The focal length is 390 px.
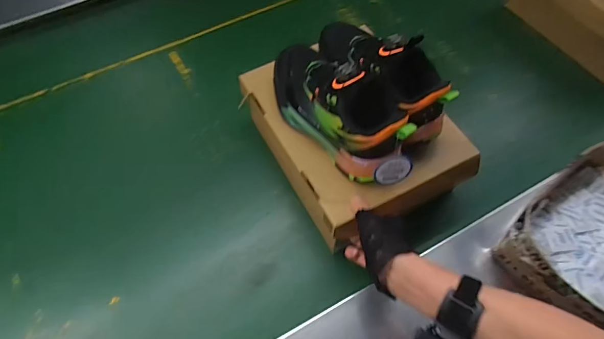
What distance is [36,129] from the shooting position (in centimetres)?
71.2

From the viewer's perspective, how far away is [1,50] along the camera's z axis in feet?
2.660

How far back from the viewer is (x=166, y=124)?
2.463ft

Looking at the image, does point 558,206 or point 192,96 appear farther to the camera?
point 192,96

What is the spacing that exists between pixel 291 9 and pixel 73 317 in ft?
2.304

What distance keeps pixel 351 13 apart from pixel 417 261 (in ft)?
2.063

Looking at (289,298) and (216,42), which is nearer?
(289,298)

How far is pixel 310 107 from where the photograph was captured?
0.521 m

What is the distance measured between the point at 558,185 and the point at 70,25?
1.035 meters

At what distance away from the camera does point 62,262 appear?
1.980 ft

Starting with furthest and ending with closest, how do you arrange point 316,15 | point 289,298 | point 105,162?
point 316,15 → point 105,162 → point 289,298

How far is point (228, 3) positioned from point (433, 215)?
82.0 centimetres

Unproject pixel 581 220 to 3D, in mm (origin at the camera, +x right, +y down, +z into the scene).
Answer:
(401, 73, 565)

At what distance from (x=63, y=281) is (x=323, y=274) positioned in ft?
1.279

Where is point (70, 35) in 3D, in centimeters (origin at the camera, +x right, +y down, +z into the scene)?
(-54.0, -31.3, 91.8)

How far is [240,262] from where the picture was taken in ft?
1.971

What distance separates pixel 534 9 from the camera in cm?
78.5

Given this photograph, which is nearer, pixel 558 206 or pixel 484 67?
pixel 558 206

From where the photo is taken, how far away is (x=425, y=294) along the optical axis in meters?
0.403

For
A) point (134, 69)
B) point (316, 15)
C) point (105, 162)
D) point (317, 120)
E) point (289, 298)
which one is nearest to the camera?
point (317, 120)

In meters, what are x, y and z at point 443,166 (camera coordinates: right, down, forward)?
(0.196, -0.004, 0.545)

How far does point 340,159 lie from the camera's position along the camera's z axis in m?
0.533

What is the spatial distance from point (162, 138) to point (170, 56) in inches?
7.05
